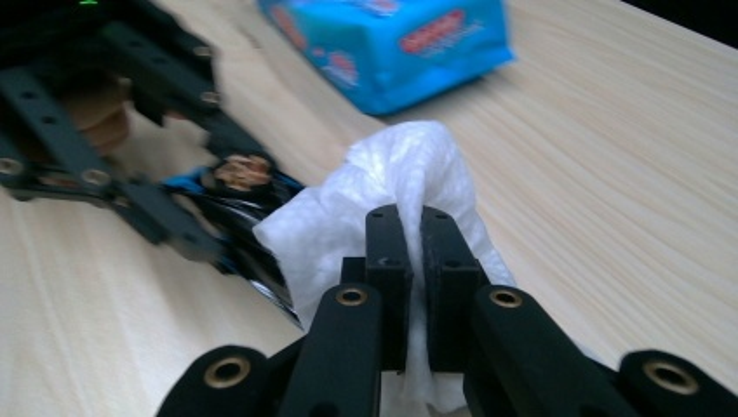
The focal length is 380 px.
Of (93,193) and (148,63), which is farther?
(148,63)

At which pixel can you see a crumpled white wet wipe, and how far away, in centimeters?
(392,197), 9.8 centimeters

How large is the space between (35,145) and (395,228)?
0.132 metres

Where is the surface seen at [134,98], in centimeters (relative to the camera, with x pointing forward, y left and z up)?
(17.7, 11.0, 5.2)

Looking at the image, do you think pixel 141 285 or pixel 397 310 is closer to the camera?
pixel 397 310

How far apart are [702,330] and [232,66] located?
0.330 metres

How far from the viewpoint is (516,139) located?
249mm

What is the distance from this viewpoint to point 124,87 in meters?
0.174

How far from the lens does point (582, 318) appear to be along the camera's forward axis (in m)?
0.176

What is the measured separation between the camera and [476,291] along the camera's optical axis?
70mm

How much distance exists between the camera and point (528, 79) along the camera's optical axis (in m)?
0.292

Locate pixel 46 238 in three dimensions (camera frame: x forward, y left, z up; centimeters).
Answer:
(19.5, 16.7, -1.6)

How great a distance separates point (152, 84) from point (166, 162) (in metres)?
0.087

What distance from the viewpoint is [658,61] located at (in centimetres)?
31.3

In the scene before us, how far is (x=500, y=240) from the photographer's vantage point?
0.662ft

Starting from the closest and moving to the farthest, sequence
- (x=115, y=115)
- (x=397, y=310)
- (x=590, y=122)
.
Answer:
(x=397, y=310) < (x=115, y=115) < (x=590, y=122)

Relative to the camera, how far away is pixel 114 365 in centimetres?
15.9

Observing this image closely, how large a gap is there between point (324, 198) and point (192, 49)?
0.106 meters
